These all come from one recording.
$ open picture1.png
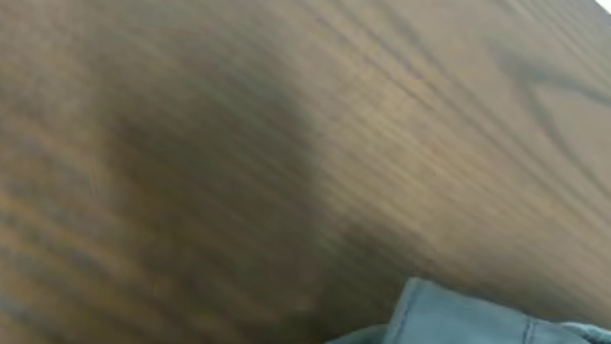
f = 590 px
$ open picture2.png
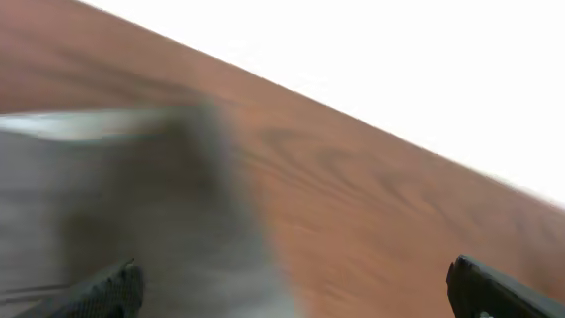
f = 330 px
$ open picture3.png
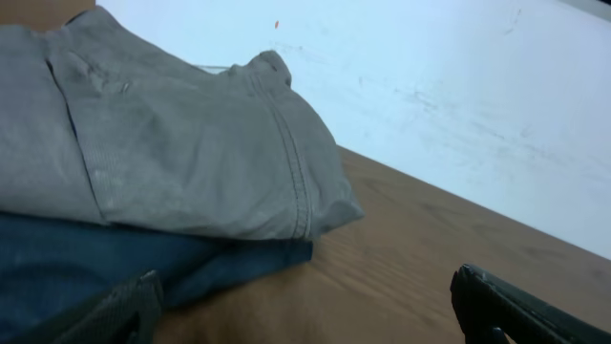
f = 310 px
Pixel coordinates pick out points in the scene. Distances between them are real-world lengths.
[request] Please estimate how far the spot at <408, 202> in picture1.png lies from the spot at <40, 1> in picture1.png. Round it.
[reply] 0.15 meters
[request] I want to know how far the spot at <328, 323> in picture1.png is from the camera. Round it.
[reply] 0.20 meters
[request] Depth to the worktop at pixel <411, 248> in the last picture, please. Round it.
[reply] 0.42 meters
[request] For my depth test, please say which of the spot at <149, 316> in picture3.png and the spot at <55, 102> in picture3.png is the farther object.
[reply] the spot at <55, 102> in picture3.png
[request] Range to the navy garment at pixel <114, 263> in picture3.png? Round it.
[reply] 0.16 meters
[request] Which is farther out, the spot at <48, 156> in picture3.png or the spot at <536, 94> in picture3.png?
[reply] the spot at <536, 94> in picture3.png
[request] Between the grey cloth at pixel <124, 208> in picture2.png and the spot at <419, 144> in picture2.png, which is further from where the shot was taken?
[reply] the spot at <419, 144> in picture2.png
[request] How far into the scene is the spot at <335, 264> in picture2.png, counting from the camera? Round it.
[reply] 0.40 meters
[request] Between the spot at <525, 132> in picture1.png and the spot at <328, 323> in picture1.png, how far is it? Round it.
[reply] 0.15 meters
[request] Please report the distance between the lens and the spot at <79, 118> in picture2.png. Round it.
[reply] 0.34 meters
